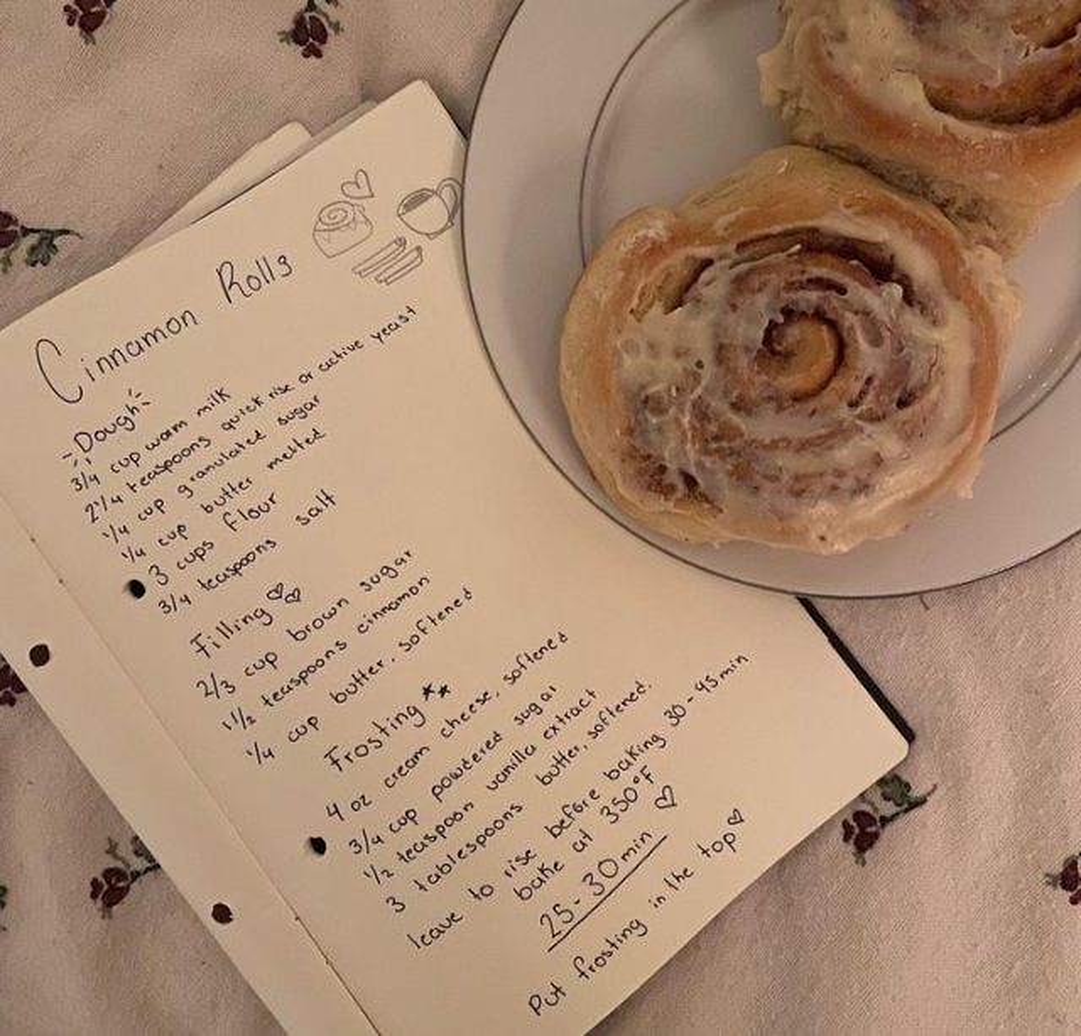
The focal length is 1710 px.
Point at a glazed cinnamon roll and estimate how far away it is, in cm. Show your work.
Location: (784, 357)
Endpoints: (564, 394), (1010, 323)
Size in pixels = sqrt((1010 - 564)**2 + (394 - 323)**2) = 452 px
Actual size ~ 10.5 cm
Distance = focal length * actual size / size in pixels = 1710 * 10.5 / 452 = 39.7 cm
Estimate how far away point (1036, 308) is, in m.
0.437
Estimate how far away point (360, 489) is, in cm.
44.5
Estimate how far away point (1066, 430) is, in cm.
42.9
